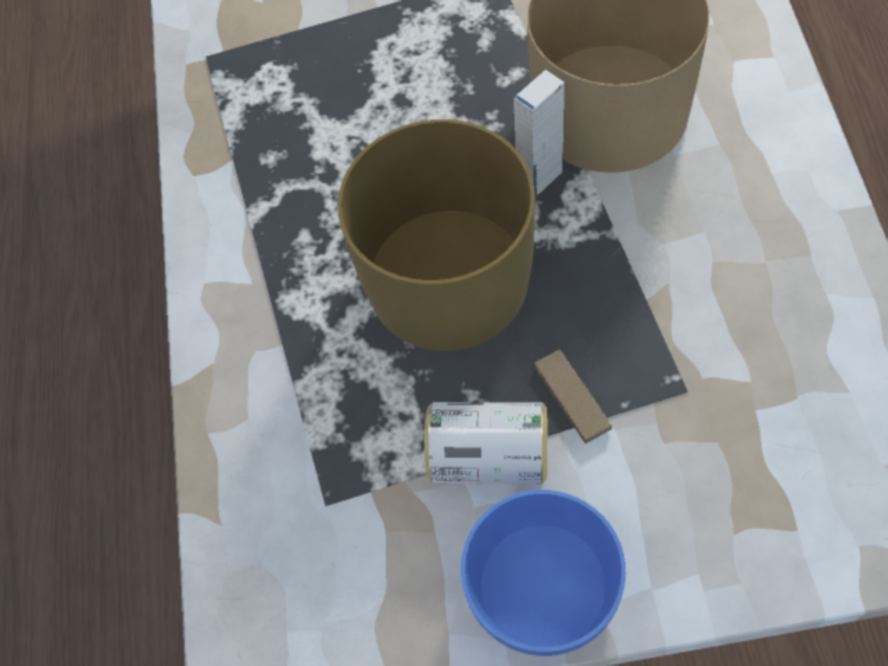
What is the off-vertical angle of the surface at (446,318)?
3 degrees
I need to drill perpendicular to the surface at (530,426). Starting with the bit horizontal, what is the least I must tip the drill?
88 degrees
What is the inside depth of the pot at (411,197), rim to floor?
14.1 centimeters
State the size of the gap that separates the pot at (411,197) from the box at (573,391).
5.1 centimeters
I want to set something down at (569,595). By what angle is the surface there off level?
0 degrees
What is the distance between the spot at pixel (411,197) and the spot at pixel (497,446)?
30.5 centimeters
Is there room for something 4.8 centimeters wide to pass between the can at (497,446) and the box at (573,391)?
no
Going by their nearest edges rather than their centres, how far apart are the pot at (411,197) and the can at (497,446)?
7.2 centimeters
